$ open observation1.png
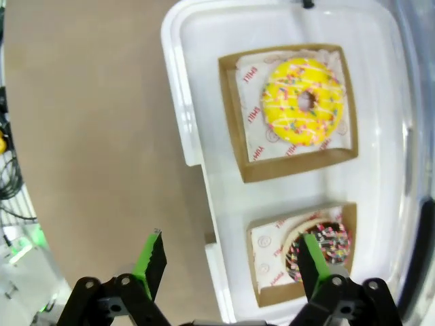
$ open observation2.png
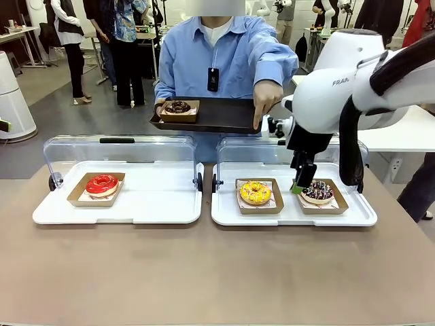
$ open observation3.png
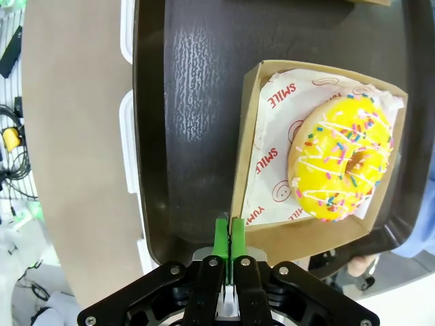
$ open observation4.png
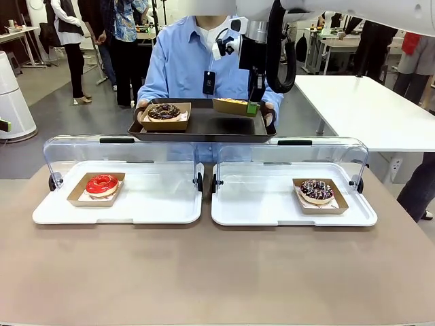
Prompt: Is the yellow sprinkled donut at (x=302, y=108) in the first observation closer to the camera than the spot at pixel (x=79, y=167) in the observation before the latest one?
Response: yes

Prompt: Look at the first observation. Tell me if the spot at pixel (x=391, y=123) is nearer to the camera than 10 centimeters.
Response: no

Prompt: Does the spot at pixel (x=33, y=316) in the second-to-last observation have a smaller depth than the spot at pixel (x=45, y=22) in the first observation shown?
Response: no

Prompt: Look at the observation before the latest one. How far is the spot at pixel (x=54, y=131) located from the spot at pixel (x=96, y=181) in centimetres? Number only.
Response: 13.2

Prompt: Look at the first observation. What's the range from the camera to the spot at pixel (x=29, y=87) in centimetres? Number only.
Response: 24.3

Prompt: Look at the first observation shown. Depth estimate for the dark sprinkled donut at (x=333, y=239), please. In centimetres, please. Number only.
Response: 26.7

